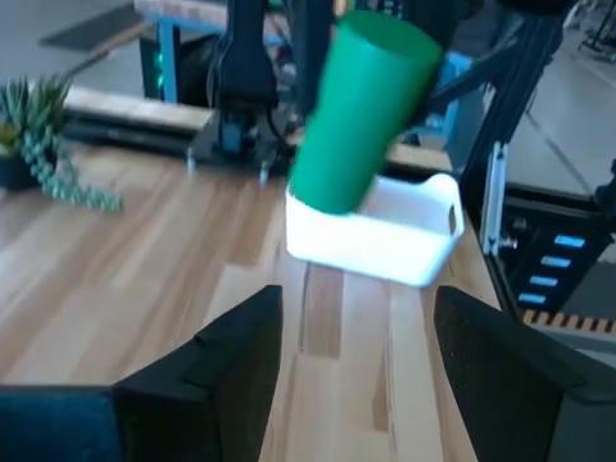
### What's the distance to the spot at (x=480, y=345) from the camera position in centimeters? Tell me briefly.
Somewhere near 8.1cm.

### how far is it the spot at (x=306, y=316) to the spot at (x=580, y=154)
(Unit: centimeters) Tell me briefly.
Estimated: 334.1cm.

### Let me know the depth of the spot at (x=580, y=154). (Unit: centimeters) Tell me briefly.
The camera is 298.8cm from the spot at (x=580, y=154).

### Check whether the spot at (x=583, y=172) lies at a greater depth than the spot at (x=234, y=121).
yes

